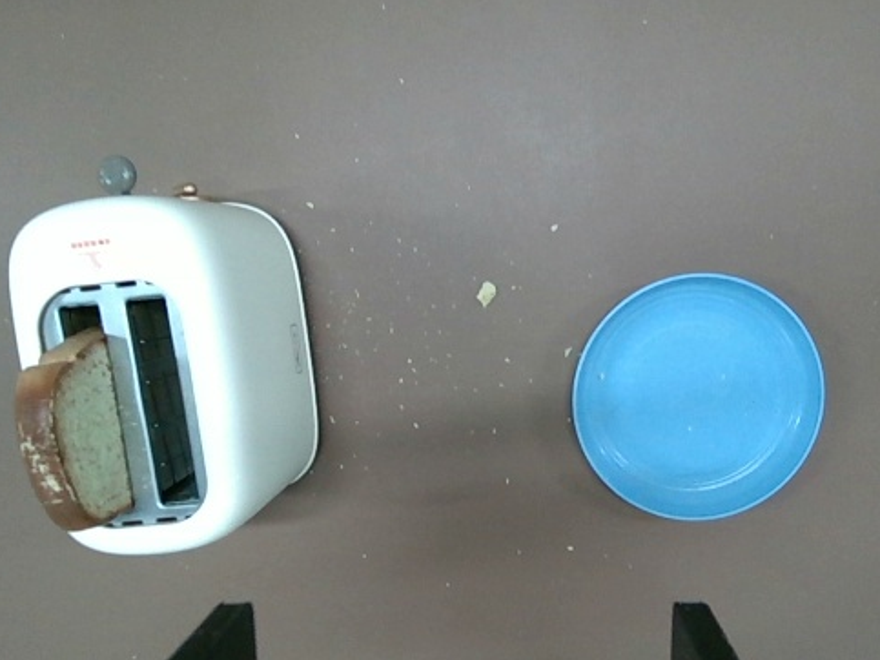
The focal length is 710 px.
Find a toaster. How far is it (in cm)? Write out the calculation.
Position in the image: (190, 283)
Endpoints: (139, 196), (197, 546)
Apparent size = sqrt((197 - 139)^2 + (546 - 196)^2) = 355 px
Real size: about 21.5 cm
Depth = focal length * real size / apparent size = 710 * 21.5 / 355 = 43.0 cm
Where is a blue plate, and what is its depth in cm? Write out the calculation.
Position in the image: (700, 374)
Endpoints: (573, 396), (824, 396)
Apparent size = 824 - 573 = 251 px
Real size: about 19.9 cm
Depth = focal length * real size / apparent size = 710 * 19.9 / 251 = 56.3 cm
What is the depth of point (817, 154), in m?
0.551
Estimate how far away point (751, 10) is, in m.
0.537
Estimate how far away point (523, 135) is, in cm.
55.4
